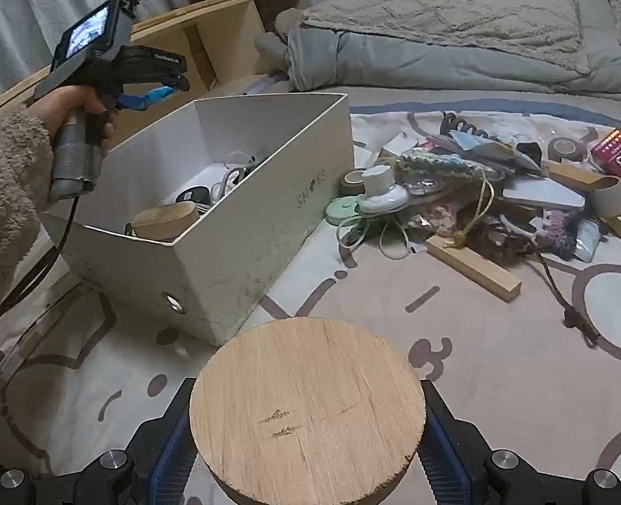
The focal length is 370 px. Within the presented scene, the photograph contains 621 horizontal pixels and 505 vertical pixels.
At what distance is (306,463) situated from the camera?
3.12 inches

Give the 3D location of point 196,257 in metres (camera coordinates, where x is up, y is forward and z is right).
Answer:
(-0.002, 0.252, -0.080)

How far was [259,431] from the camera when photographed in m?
0.086

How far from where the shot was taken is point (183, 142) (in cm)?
53.9

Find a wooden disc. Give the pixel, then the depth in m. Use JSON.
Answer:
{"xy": [306, 425], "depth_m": 0.088}

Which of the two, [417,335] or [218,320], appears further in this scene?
[218,320]

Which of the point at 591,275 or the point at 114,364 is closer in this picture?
the point at 591,275

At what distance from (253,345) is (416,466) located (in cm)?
13.9

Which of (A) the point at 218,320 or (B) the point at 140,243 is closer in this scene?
(B) the point at 140,243

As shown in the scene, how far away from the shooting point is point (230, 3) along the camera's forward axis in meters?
0.861

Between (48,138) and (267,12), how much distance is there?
105.6 cm

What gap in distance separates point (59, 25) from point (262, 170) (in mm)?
967

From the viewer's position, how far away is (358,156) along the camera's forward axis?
0.517 metres

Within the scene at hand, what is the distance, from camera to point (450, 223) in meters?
0.316

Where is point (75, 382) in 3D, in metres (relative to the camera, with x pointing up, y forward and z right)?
(-0.120, 0.291, -0.228)

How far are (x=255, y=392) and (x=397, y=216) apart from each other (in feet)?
0.926

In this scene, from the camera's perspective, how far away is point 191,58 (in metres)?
1.080

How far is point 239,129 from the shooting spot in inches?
21.08
